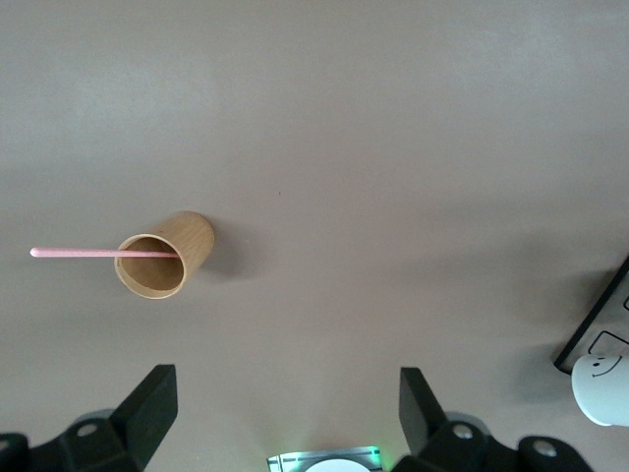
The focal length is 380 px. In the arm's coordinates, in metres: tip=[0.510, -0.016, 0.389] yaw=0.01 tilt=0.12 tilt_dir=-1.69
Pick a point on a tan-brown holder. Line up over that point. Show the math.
Tan-brown holder: at (187, 235)
Going straight down, the gripper lands at: (310, 214)
Offset right in the image ≈ -0.151 m
Offset up in the image ≈ -0.009 m
Image right, in the arm's axes = (cos(yaw), sin(yaw)) = (cos(0.01), sin(0.01)) = (1.000, 0.010)
Image up, in the arm's axes = (-sin(yaw), cos(yaw)) = (-0.010, 1.000)
Move = offset right · image right + offset up · image up = -0.151 · (1.000, 0.010) + (-0.009) · (-0.010, 1.000) = (-0.151, -0.011) m
Target = tip + move = (0.510, -0.016) + (-0.151, -0.011) = (0.359, -0.027) m
Distance to move = √((-0.151)² + (-0.011)²) = 0.151 m
Lined up already (within 0.02 m)? 0.151 ≥ 0.02, so no
